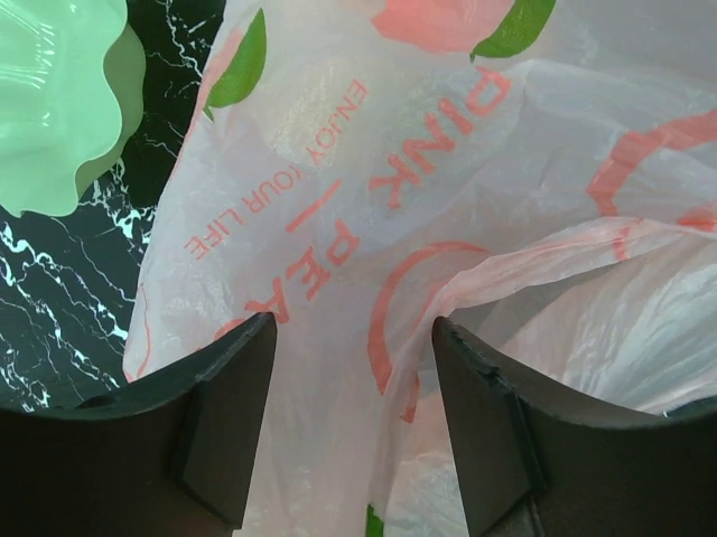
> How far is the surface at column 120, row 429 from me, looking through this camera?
0.053 metres
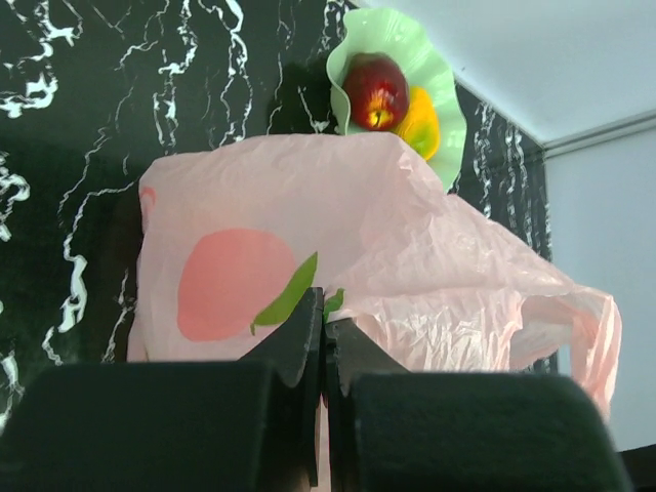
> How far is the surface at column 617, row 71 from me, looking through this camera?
0.654 metres
